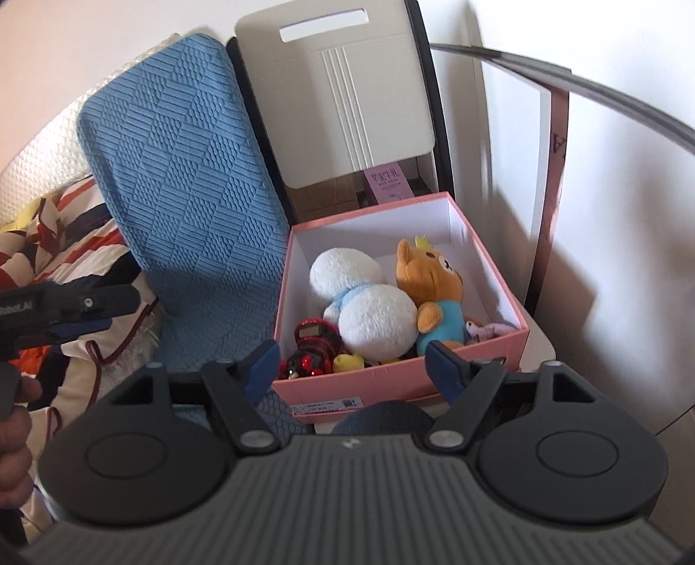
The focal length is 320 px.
Q1. How far off is the open pink box at (x=391, y=378) from the blue textured cushion at (x=196, y=196)?
A1. About 44.4 cm.

Q2. Depth to the blue textured cushion at (x=196, y=196), please.
A2. About 50.2 cm.

Q3. Along the viewing direction, how far away is the open pink box at (x=391, y=378)?
A3. About 32.9 cm.

Q4. I want to know how far the orange bear plush at (x=430, y=287) is from the camera.
A4. About 38.5 cm.

Q5. Looking at this photo, what's the depth of point (x=130, y=179)?
A5. About 46.0 cm.

Q6. Camera distance of point (x=418, y=347)?
A6. About 36.9 cm.

